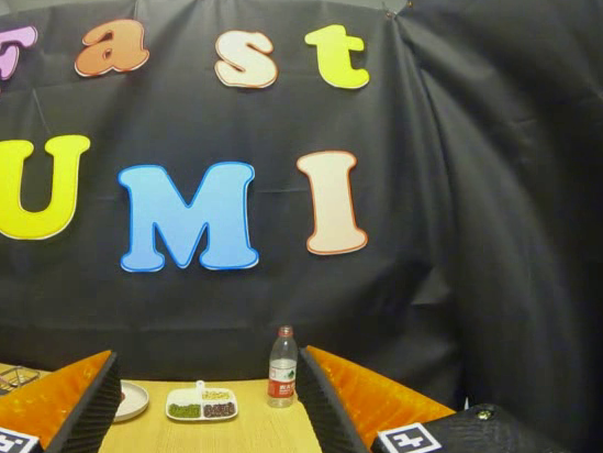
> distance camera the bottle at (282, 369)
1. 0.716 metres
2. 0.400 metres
1. 0.716 metres
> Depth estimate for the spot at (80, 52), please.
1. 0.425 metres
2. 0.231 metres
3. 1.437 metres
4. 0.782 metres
4. 0.782 metres
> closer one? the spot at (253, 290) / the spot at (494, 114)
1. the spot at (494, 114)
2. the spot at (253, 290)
1. the spot at (494, 114)
